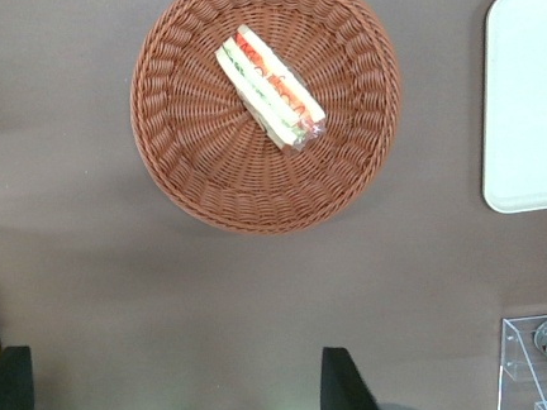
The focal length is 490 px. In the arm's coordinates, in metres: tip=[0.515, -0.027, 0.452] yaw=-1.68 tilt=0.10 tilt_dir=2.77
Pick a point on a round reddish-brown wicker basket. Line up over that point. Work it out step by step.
Round reddish-brown wicker basket: at (189, 139)
Spot straight below the gripper: (214, 146)
Gap right in the image ≈ -0.030 m
Gap up in the image ≈ 0.008 m
Image right, in the arm's axes = (cos(yaw), sin(yaw)) = (cos(-1.68), sin(-1.68)) = (-0.109, -0.994)
Image up, in the arm's axes = (-sin(yaw), cos(yaw)) = (0.994, -0.109)
Move = gap right × image right + gap up × image up = -0.030 × (-0.109, -0.994) + 0.008 × (0.994, -0.109) = (0.011, 0.029) m
Target = tip + move = (0.515, -0.027) + (0.011, 0.029) = (0.526, 0.002) m
Distance to move = √(0.011² + 0.029²) = 0.031 m
Lined up before moving (within 0.02 m)? 0.031 ≥ 0.02, so no
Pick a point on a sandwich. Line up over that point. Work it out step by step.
Sandwich: at (270, 87)
Spot straight below the gripper: (214, 146)
Gap right in the image ≈ 0.058 m
Gap up in the image ≈ 0.072 m
Image right, in the arm's axes = (cos(yaw), sin(yaw)) = (cos(-1.68), sin(-1.68)) = (-0.109, -0.994)
Image up, in the arm's axes = (-sin(yaw), cos(yaw)) = (0.994, -0.109)
Move = gap right × image right + gap up × image up = 0.058 × (-0.109, -0.994) + 0.072 × (0.994, -0.109) = (0.065, -0.066) m
Target = tip + move = (0.515, -0.027) + (0.065, -0.066) = (0.580, -0.093) m
Distance to move = √(0.065² + (-0.066)²) = 0.093 m
Lined up before moving (within 0.02 m)? 0.093 ≥ 0.02, so no
